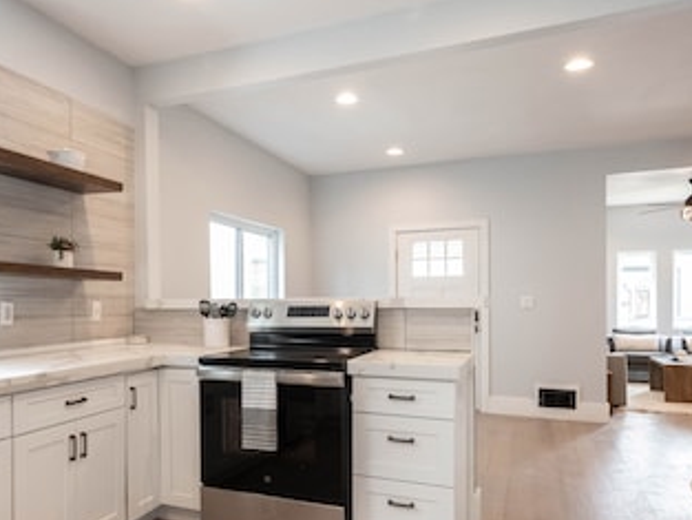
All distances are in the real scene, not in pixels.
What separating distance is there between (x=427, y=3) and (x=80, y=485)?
2824 mm

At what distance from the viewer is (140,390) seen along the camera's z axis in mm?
2617

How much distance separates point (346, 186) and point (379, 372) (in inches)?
186

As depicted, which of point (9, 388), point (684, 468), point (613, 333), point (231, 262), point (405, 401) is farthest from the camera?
point (613, 333)

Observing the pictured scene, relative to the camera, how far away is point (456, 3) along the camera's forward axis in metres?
3.10

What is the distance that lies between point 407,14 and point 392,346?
5.57ft

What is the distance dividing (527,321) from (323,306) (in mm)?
3743

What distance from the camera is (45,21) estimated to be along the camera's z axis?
2924mm

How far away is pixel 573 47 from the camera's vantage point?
3798 mm

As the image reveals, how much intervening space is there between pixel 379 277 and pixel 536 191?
6.01 feet

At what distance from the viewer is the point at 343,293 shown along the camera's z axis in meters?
6.89

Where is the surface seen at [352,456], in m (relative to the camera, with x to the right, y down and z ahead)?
(0.01, 0.86, 2.48)

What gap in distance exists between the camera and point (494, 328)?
6.28 m

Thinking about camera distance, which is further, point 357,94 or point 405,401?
point 357,94

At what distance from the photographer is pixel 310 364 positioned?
249 cm

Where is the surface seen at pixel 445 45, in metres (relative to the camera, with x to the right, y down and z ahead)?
(0.46, -1.05, 3.10)

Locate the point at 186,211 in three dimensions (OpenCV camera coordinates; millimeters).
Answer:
(-1258, -369, 4389)

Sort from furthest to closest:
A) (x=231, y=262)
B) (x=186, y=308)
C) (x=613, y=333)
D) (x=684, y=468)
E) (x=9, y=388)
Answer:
(x=613, y=333) > (x=231, y=262) > (x=684, y=468) > (x=186, y=308) > (x=9, y=388)

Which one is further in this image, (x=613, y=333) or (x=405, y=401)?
(x=613, y=333)

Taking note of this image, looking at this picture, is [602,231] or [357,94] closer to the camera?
[357,94]

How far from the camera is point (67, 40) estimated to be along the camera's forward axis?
120 inches

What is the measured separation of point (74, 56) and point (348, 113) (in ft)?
7.57

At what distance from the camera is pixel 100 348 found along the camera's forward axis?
301 centimetres
